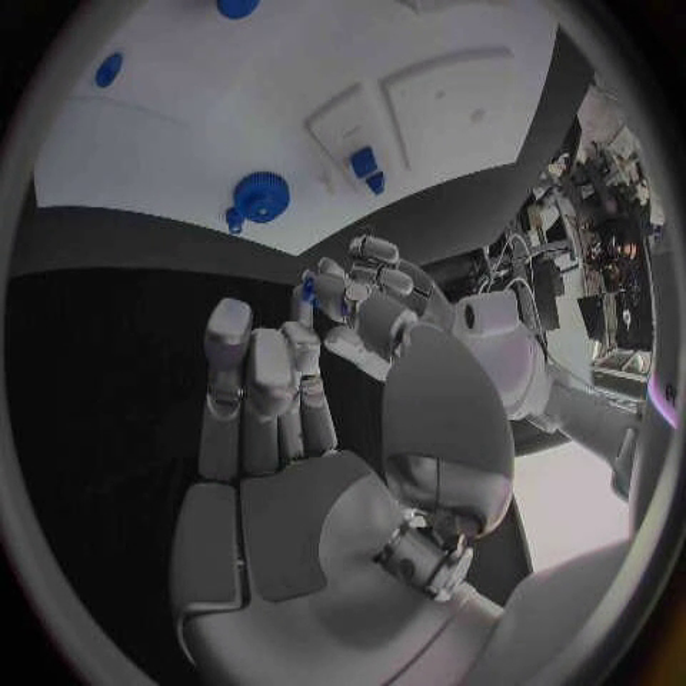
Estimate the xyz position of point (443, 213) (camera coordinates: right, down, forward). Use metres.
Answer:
(0.197, -0.192, 0.299)

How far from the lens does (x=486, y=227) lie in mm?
362

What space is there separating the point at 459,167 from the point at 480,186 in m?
0.079

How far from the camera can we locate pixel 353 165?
0.155 m

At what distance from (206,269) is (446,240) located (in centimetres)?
55.0

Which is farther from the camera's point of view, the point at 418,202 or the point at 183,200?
the point at 418,202

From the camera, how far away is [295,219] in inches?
9.69

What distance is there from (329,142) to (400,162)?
88 millimetres

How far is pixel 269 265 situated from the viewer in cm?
37.5

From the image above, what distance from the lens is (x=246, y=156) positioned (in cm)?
13.0

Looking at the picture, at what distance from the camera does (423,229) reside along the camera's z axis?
0.355 metres

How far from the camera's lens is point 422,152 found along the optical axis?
160 mm

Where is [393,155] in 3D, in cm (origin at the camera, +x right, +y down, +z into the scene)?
(5.9, -15.9, 16.4)

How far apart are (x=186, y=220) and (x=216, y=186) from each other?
0.062m

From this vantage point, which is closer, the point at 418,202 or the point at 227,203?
the point at 227,203

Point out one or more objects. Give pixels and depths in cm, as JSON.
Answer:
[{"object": "blue gear", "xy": [262, 195], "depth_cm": 17.0}]

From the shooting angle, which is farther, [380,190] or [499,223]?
[499,223]

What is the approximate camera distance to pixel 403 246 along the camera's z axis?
432mm
